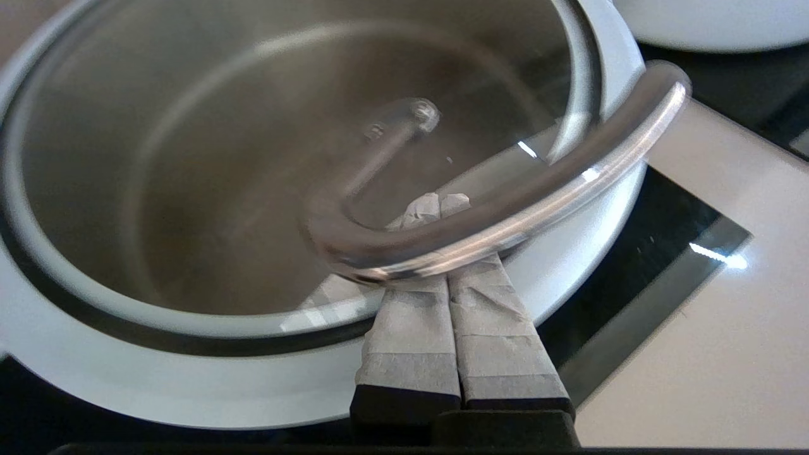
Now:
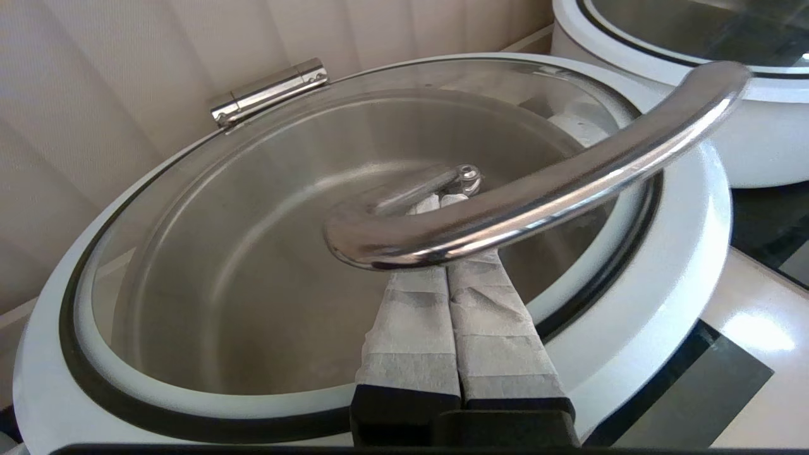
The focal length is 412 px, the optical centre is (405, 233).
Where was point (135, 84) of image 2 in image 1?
out of view
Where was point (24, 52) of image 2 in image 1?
out of view
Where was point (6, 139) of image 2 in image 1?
out of view
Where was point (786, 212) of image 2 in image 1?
[781, 80]
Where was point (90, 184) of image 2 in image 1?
out of view
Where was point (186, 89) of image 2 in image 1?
out of view
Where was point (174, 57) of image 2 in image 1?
out of view
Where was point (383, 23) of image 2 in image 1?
out of view
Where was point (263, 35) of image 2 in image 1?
out of view
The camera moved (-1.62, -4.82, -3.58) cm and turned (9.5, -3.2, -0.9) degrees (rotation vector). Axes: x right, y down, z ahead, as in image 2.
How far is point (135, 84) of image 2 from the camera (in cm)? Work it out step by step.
In image 1: out of view, so can't triangulate
Estimated depth ≈ 35.8 cm
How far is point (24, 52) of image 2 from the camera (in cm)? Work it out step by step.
In image 1: out of view, so can't triangulate
Estimated depth ≈ 30.7 cm
